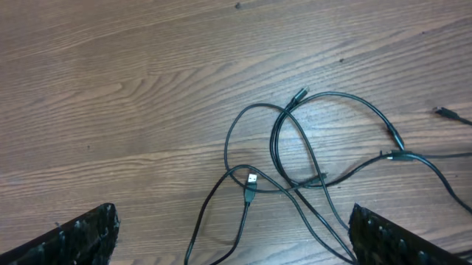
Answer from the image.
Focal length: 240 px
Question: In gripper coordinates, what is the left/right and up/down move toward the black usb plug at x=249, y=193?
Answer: Right by 0.7 inches, down by 6.3 inches.

